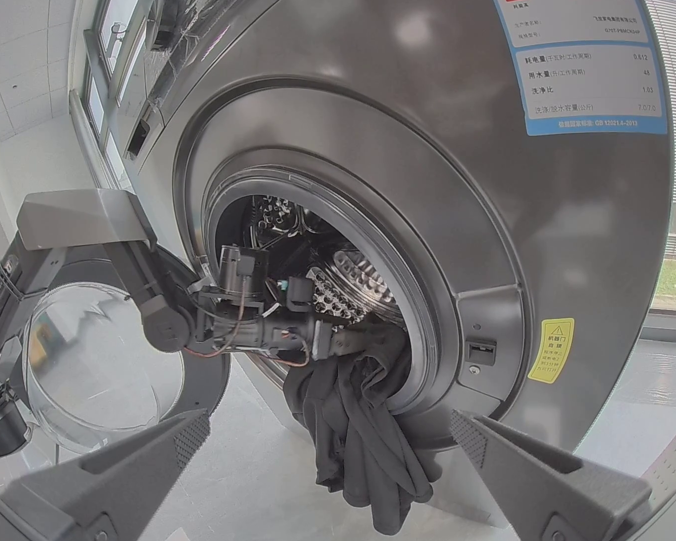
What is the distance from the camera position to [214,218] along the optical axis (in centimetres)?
28.3

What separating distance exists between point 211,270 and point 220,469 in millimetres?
606

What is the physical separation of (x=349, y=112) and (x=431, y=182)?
60mm

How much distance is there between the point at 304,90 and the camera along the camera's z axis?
140mm

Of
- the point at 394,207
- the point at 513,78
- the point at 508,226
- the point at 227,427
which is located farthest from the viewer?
the point at 227,427

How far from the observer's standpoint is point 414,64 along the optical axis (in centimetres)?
10.1

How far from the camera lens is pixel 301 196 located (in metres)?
0.19

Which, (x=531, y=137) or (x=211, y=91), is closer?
(x=531, y=137)

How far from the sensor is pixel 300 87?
14.0cm

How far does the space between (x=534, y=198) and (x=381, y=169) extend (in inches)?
3.27

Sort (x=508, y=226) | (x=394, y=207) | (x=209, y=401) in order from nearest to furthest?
1. (x=508, y=226)
2. (x=394, y=207)
3. (x=209, y=401)

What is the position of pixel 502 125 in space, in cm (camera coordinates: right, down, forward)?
(7.3, -6.5, 9.6)

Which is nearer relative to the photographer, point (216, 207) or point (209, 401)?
point (216, 207)

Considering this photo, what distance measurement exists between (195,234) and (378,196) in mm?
296

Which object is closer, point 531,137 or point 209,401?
point 531,137

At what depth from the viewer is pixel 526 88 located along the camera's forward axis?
0.08 m

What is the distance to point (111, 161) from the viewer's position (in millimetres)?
2530

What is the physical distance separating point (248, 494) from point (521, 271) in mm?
738

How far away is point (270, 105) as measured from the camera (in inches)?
6.29

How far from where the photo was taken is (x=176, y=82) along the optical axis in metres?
0.18

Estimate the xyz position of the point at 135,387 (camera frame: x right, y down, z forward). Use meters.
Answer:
(-0.350, 0.201, 0.345)

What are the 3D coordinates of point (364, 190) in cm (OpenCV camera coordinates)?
(1.7, -5.2, 16.3)
